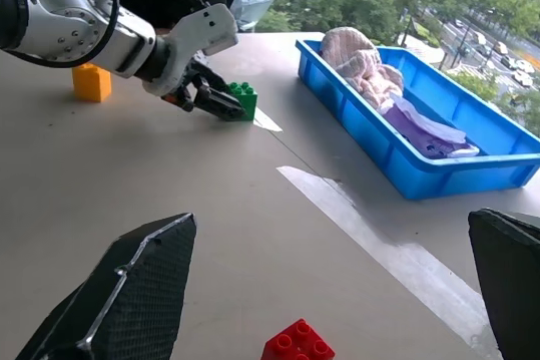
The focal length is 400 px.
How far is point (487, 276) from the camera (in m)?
0.091
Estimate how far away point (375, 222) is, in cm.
38.7
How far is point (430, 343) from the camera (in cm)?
28.4
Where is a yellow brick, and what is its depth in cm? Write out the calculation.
Location: (91, 81)
Edges: (73, 83), (111, 83)
Apparent size = 111 - 73 = 38 px
Real size ~ 4.1 cm
Depth = focal length * real size / apparent size = 400 * 4.1 / 38 = 43.2 cm
